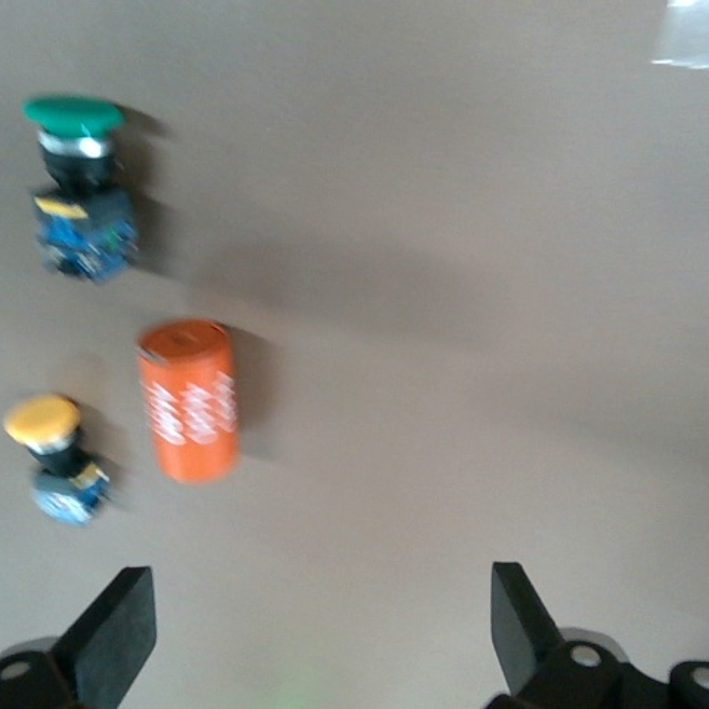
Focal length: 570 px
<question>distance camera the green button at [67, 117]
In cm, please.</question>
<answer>23.9 centimetres or so.</answer>
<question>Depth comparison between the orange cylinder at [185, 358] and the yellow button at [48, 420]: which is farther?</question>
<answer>The yellow button is further.</answer>
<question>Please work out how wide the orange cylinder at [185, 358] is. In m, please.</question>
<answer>Around 0.044 metres, I'd say.</answer>
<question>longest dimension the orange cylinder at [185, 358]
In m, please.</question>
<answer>close to 0.088 metres</answer>
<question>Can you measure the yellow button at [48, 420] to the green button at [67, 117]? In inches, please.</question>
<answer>Somewhere around 7.6 inches.</answer>
